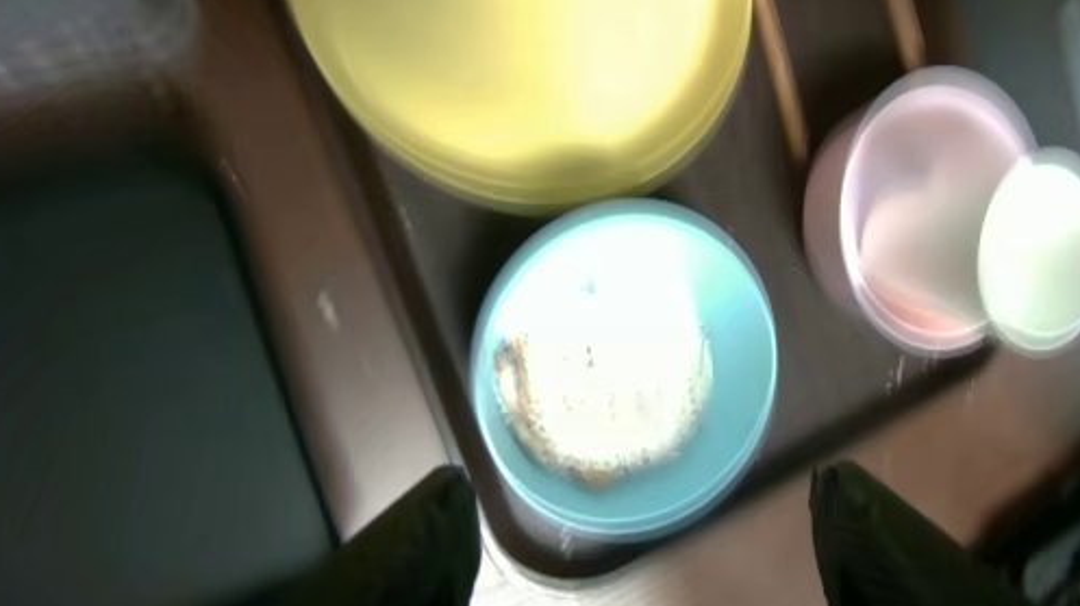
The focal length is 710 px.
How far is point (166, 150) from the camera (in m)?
0.245
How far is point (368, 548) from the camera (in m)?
0.071
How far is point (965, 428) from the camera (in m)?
0.387
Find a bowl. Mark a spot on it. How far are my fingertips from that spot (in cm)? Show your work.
Where the fingertips would meet: pixel (630, 498), depth ≈ 9.5 cm
Bowl: pixel (629, 244), depth ≈ 29.1 cm
Forward = object depth - fingertip depth = 29.1 - 9.5 = 19.6 cm
Right of the fingertips ≈ -0.2 cm
Down from the fingertips ≈ -3.6 cm
Straight-line distance = √(forward² + right² + down²) = √(19.6² + (-0.2)² + (-3.6)²) = 19.9 cm
